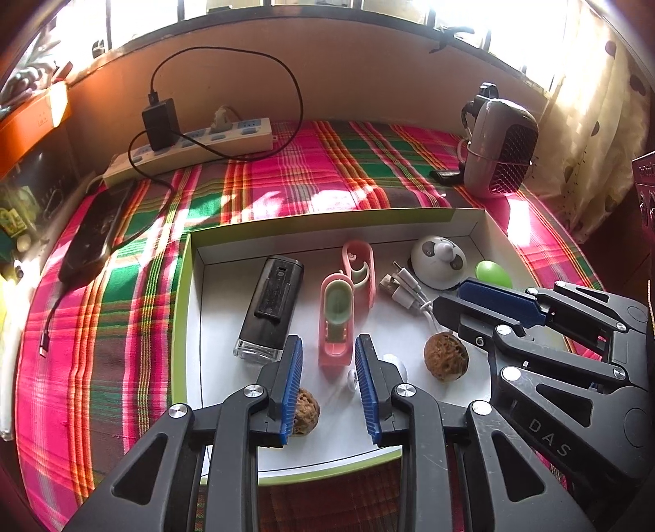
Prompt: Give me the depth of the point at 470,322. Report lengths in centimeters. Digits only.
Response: 10.9

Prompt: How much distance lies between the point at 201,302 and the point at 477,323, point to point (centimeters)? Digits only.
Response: 16.6

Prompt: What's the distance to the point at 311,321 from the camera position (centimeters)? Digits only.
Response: 15.5

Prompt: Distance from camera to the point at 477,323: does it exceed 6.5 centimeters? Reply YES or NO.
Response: YES

